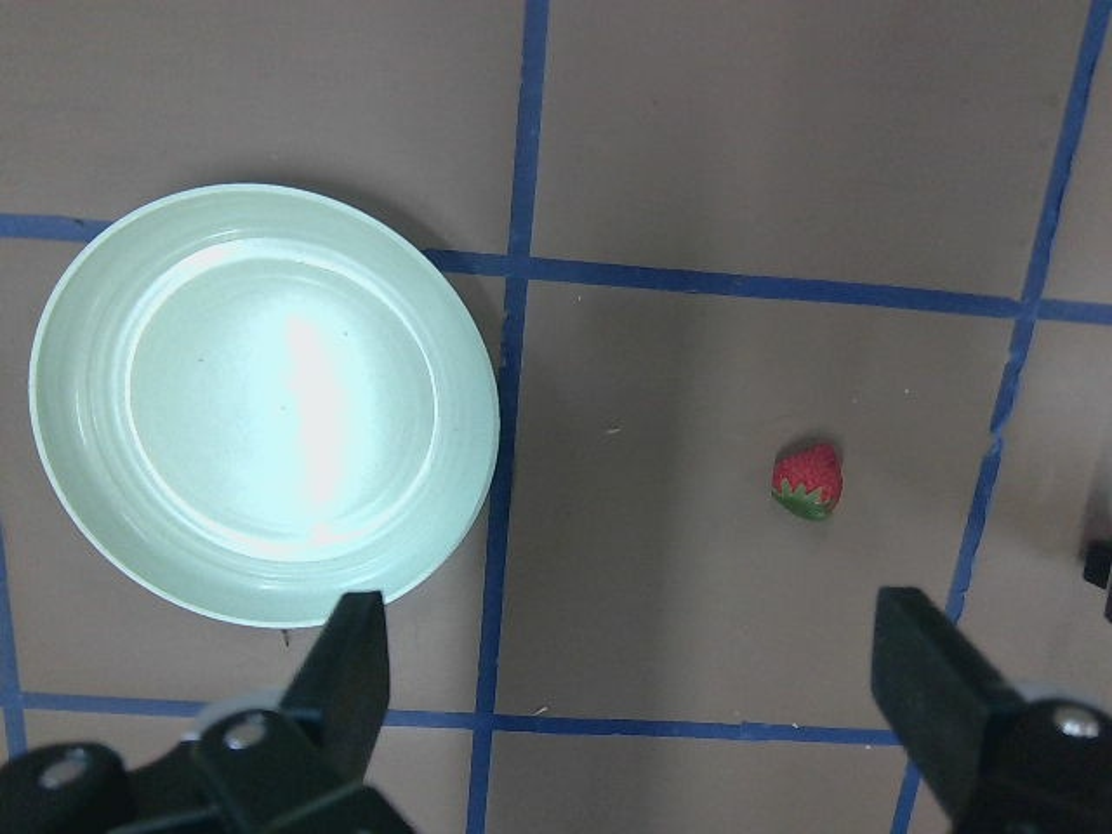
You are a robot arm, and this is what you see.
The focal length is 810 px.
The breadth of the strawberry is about 3.1 cm.
